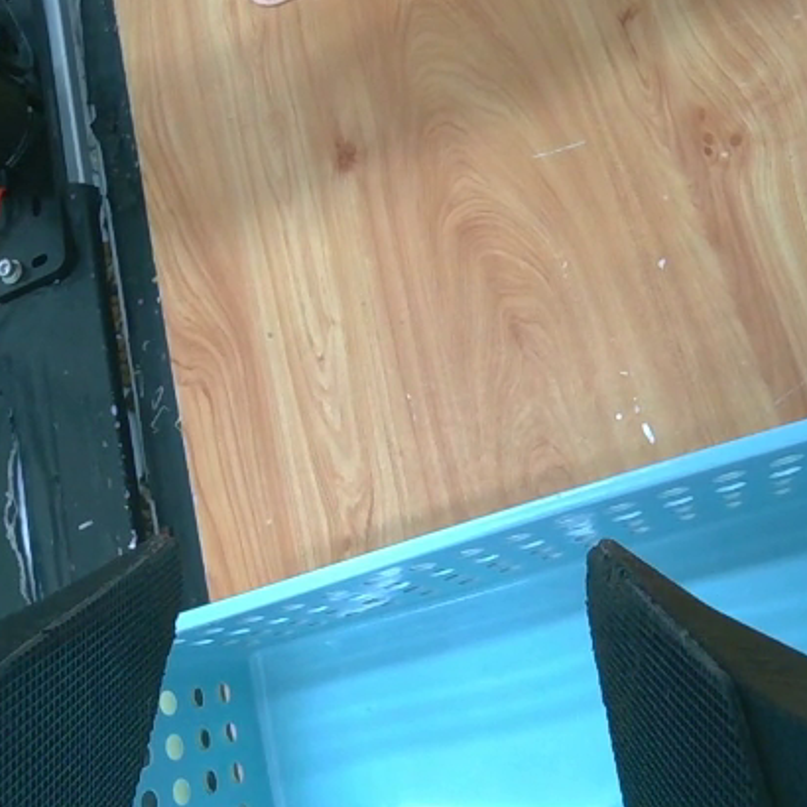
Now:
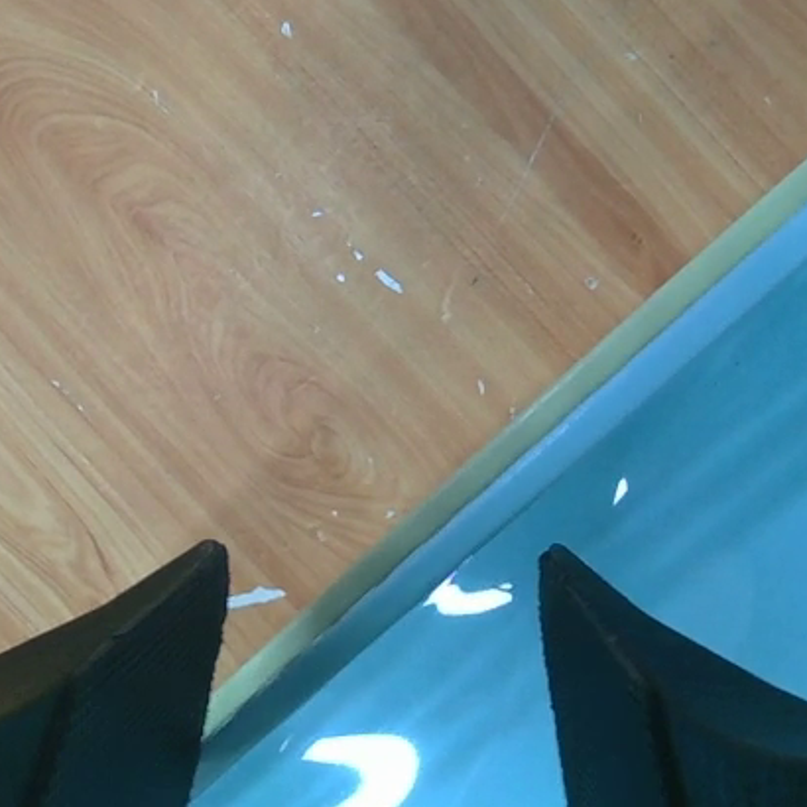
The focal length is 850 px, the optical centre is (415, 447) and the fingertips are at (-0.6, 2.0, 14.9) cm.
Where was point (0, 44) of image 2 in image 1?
[491, 201]
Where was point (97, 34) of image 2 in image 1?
[549, 219]
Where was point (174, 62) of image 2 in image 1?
[584, 250]
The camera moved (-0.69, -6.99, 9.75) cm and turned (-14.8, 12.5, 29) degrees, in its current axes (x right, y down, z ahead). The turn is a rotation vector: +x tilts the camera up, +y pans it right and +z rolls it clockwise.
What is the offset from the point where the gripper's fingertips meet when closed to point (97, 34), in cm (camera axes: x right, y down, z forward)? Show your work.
In image 1: (549, 219)
Lens distortion: small
Without the rotation = (549, 219) rotated by (14.8, -12.5, -29) degrees = (172, -27)
Shift in x = 172 − 97 = 75 px
Pixels from centre = 172 − 415 = -243 px
Depth = (focal length × move right − pixels from centre × move ahead) ÷ shift = (850 × (-0.69) − (-243) × 9.75) ÷ 75 = (-586.5 − (-2369.25)) ÷ 75 = 1782.75 ÷ 75 = 23.8 cm
Right of the camera ≈ -9.0 cm
Down from the camera ≈ -11.6 cm
From the fingertips = (right, down, depth) − fingertips = (-9.0, -11.6, 23.8) − (-0.6, 2.0, 14.9) = (-8.4, -13.6, 8.9) cm
Between the fingers? no
